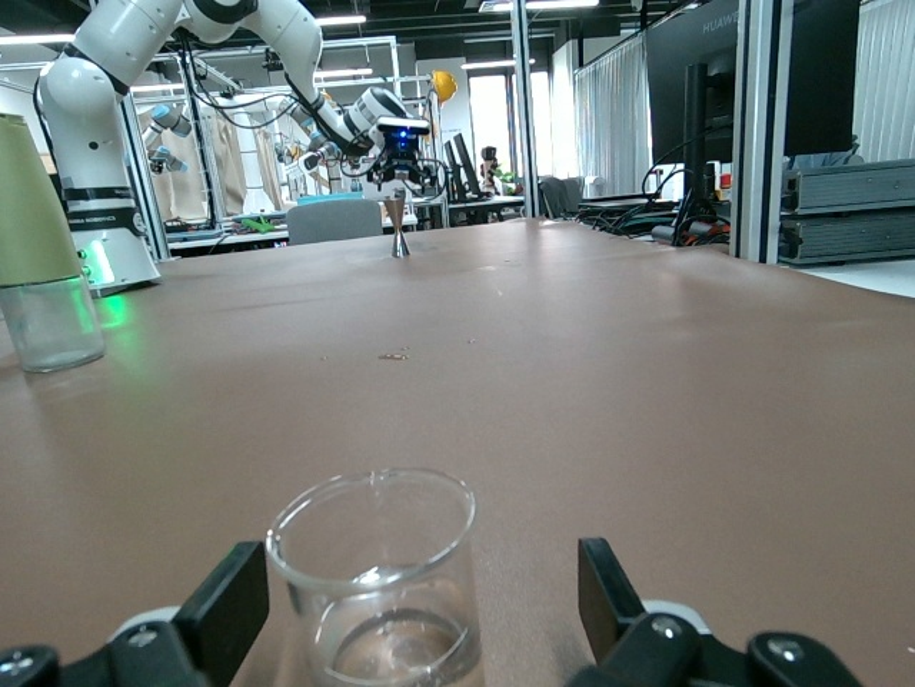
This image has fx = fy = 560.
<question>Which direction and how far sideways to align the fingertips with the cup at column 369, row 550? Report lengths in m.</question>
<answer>From here, 0.025m left.</answer>
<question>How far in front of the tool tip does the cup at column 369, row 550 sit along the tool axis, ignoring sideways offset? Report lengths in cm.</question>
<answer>5.2cm from the fingertips.</answer>
